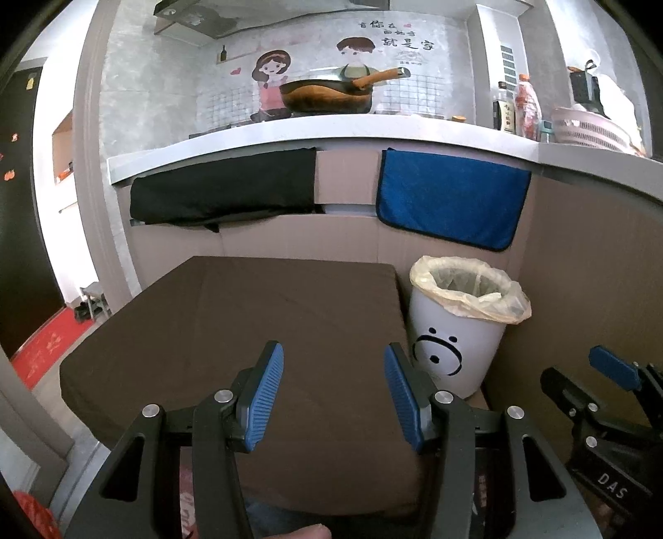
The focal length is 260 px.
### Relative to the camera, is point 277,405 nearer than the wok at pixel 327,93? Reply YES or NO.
YES

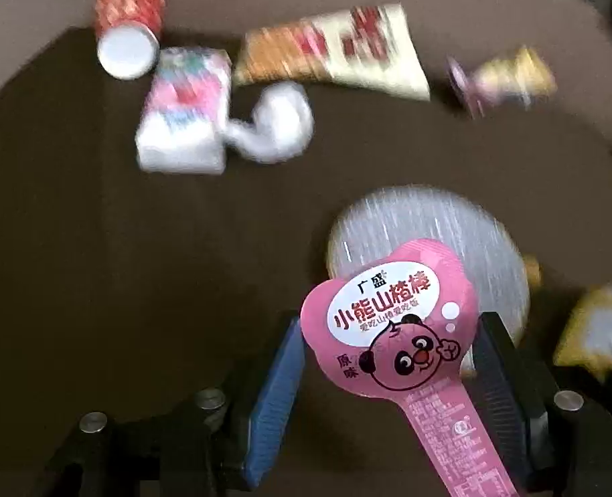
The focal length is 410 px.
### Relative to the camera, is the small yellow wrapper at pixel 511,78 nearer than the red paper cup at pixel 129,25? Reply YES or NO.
NO

